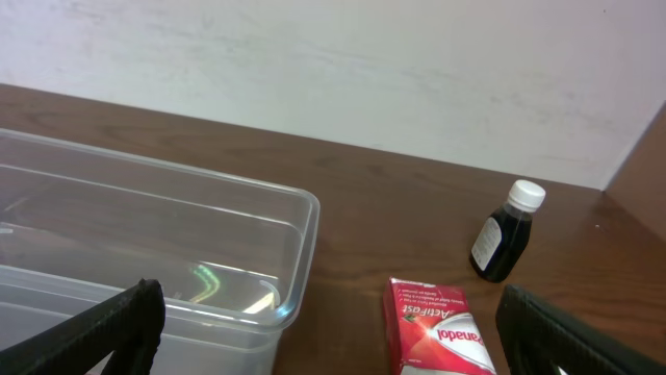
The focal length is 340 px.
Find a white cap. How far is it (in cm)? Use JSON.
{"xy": [528, 193], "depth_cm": 32.7}
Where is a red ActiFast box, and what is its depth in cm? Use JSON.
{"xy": [435, 343], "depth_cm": 24.6}
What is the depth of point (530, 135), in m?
0.598
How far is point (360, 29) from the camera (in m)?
0.520
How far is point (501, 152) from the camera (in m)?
0.616
